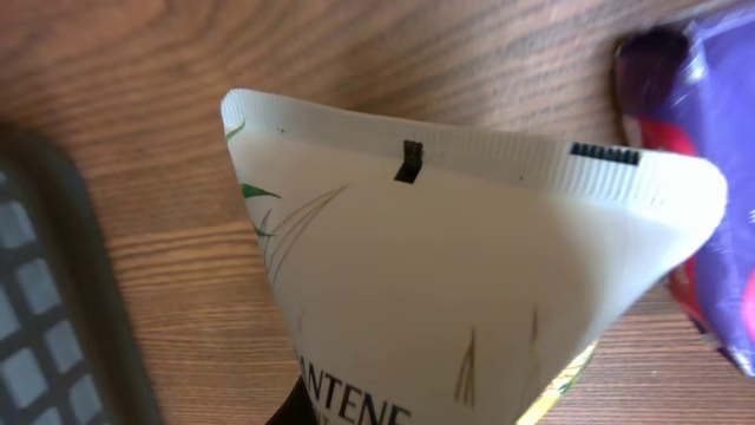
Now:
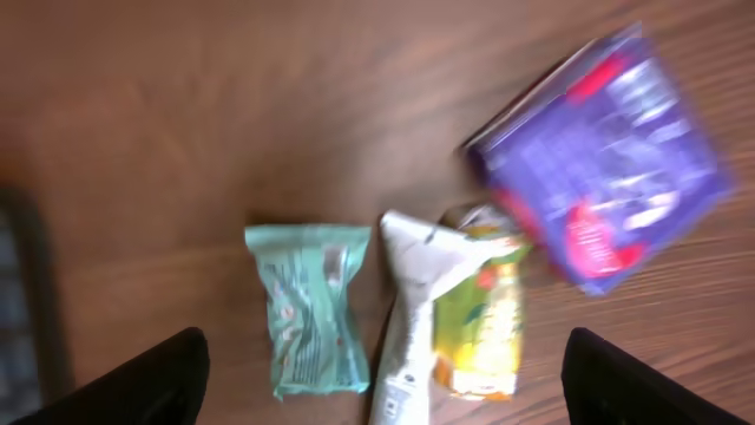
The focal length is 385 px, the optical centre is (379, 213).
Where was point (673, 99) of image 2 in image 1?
out of view
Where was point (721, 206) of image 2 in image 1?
out of view
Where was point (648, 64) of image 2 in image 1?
out of view
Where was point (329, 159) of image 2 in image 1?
[431, 93]
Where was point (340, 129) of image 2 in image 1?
[451, 40]
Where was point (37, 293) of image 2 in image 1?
[85, 260]
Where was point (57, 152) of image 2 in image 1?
[77, 89]
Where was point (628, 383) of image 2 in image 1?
on the gripper
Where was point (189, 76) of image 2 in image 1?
out of view
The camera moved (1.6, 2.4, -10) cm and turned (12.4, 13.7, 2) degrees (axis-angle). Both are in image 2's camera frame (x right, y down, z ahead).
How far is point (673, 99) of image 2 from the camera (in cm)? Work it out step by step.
In image 1: out of view, so can't triangulate
Depth: about 23.6 cm
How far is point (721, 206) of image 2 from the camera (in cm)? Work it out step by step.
In image 1: out of view, so can't triangulate
Depth: about 30.5 cm
